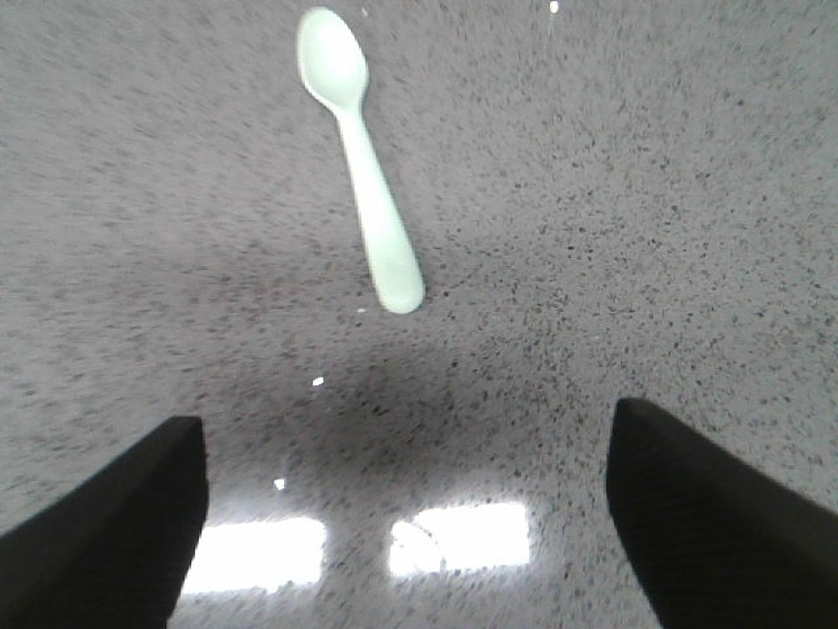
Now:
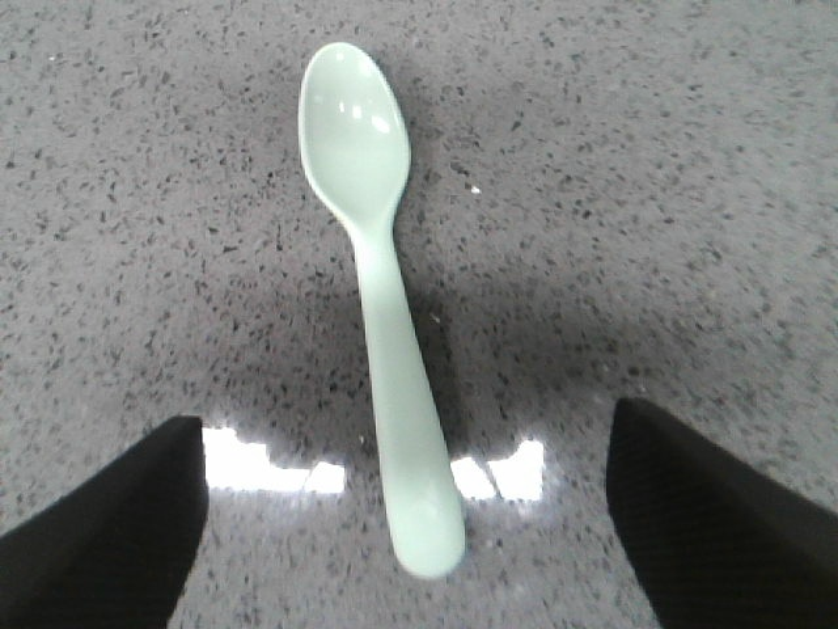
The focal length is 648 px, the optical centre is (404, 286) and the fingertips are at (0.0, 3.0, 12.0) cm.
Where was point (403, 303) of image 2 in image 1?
[375, 162]
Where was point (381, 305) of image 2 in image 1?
[361, 157]
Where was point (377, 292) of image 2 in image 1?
[357, 148]
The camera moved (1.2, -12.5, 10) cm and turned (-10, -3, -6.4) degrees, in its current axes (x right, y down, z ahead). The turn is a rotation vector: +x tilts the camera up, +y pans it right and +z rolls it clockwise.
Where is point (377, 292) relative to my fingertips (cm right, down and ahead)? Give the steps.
Match in image 1: (357, 148)
Lens distortion: small
With the camera's turn undone = (357, 148) rotated by (10, 3, 6.4) degrees = (412, 22)
Shift in y = 22 - 292 = -270 px
Pixels from centre = 22 - 286 = -264 px
Depth = (focal length * move down - pixels from centre * move ahead) / shift = (648 * (-12.5) - (-264) * 10) / (-270) = (-8100 - (-2640)) / (-270) = -5460 / (-270) = 20.2 cm
Right of the camera = (x - centre x) * depth / focal length = (377 - 404) * 20.2 / 648 = -0.8 cm
Down from the camera = (y - centre y) * depth / focal length = (292 - 286) * 20.2 / 648 = 0.2 cm
From the fingertips = (right, down, depth) - fingertips = (-0.8, 0.2, 20.2) - (0.0, 3.0, 12.0) = (-0.8, -2.8, 8.2) cm
If I closed now, would that point be between the fingertips? no
